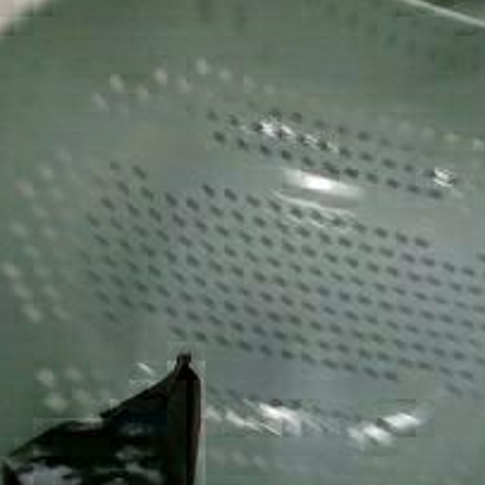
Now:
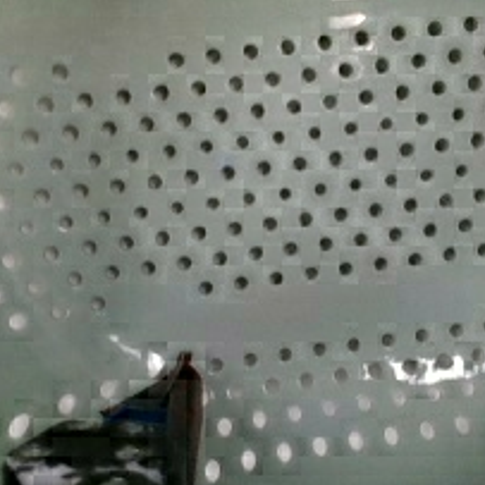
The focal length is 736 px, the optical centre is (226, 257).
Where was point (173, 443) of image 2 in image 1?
on the gripper
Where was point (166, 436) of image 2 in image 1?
on the gripper
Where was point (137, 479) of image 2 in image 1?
on the gripper
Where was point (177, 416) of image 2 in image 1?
on the gripper
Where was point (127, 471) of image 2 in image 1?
on the gripper
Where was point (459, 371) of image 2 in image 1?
out of view
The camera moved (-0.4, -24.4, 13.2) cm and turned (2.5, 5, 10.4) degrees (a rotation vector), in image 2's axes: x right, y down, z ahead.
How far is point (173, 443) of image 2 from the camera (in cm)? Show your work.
Same point in image 1: it moves with the camera, so can't triangulate
Depth: about 12.2 cm
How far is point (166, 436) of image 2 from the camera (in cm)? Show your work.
Same point in image 1: it moves with the camera, so can't triangulate
Depth: about 12.1 cm
